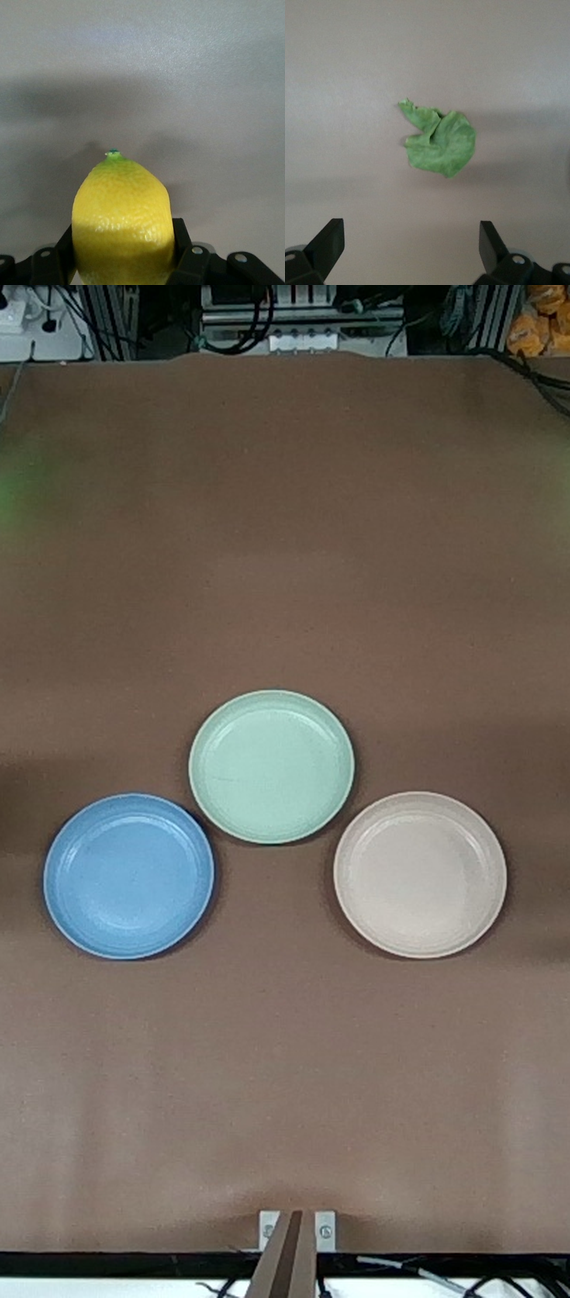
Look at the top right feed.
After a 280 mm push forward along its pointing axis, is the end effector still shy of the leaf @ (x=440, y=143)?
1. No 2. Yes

1

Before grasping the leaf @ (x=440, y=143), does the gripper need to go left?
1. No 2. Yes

1

